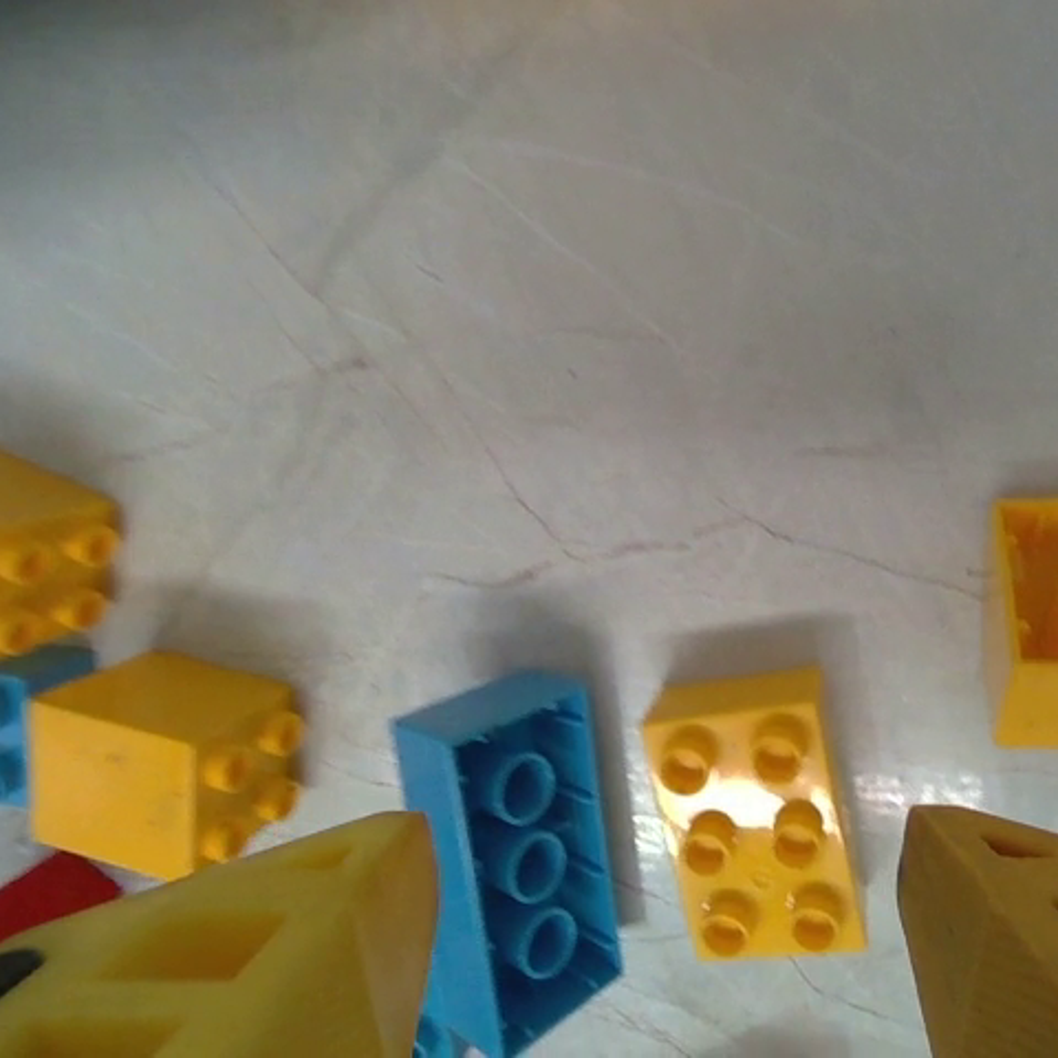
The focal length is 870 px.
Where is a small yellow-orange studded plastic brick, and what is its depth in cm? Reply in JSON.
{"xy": [746, 783], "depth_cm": 15.1}
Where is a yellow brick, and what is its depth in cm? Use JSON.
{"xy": [36, 534], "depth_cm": 17.4}
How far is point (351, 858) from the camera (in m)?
0.078
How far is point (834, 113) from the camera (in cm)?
14.5
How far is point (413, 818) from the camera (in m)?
0.087
